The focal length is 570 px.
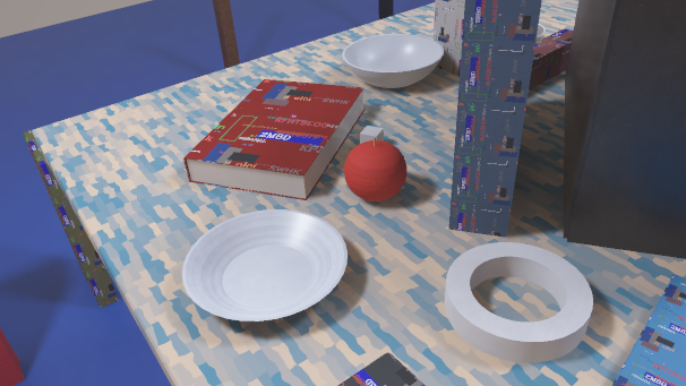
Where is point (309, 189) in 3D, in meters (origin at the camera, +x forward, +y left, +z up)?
(0.642, 0.038, 0.004)

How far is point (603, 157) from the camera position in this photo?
49.8 cm

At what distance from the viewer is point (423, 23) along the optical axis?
42.34 inches

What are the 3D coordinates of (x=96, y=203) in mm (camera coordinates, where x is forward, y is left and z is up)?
(651, 286, -12)

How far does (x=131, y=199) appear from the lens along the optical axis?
0.653 meters

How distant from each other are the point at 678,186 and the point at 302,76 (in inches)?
22.47

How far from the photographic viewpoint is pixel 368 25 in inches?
42.69

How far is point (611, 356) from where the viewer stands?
0.447 meters

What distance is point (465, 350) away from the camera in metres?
0.457

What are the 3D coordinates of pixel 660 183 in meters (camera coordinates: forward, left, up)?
(0.496, -0.267, 0.008)

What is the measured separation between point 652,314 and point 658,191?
10.8 centimetres

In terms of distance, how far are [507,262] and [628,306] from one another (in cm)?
10.2

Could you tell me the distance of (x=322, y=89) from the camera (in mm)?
786

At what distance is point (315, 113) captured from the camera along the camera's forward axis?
72.9 cm

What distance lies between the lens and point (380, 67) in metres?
0.910

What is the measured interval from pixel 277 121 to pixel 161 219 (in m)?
0.193
